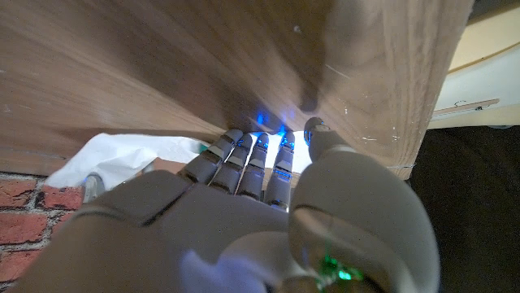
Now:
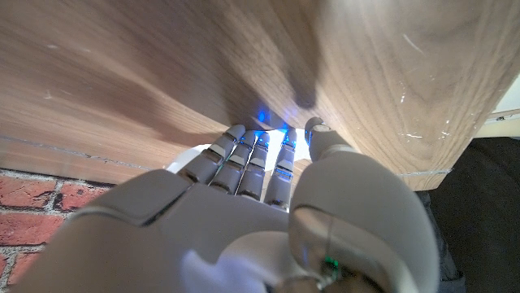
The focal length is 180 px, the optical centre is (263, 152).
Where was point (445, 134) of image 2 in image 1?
[396, 137]
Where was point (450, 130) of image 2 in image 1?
[399, 134]
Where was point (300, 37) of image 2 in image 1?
[235, 66]
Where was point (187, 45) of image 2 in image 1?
[133, 73]
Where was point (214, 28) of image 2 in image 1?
[154, 59]
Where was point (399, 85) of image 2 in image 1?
[339, 102]
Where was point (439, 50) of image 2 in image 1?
[363, 76]
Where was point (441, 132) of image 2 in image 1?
[392, 136]
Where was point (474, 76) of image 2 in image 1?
[401, 94]
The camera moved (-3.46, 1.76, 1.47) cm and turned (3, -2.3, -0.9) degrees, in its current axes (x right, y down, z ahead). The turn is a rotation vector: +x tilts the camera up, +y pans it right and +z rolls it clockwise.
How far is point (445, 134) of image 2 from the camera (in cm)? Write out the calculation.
Same point in image 1: (396, 137)
Lens distortion: small
Corrected for the turn = (396, 137) rotated by (-3, 2.3, 0.9) degrees = (407, 148)
Shift in x = 407 - 445 = -38 px
Pixels from centre = 407 - 263 = 144 px
Depth = (focal length · move right - pixels from centre · move ahead) / shift = (180 · (-3.46) - 144 · 1.47) / (-38) = (-622.8 - 211.68) / (-38) = -834.48 / (-38) = 22.0 cm
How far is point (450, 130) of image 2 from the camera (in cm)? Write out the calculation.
Same point in image 1: (399, 134)
Lens distortion: small
Corrected for the turn = (399, 134) rotated by (-3, 2.3, 0.9) degrees = (410, 145)
Shift in x = 410 - 450 = -40 px
Pixels from centre = 410 - 263 = 147 px
Depth = (focal length · move right - pixels from centre · move ahead) / shift = (180 · (-3.46) - 147 · 1.47) / (-40) = (-622.8 - 216.09) / (-40) = -838.89 / (-40) = 21.0 cm
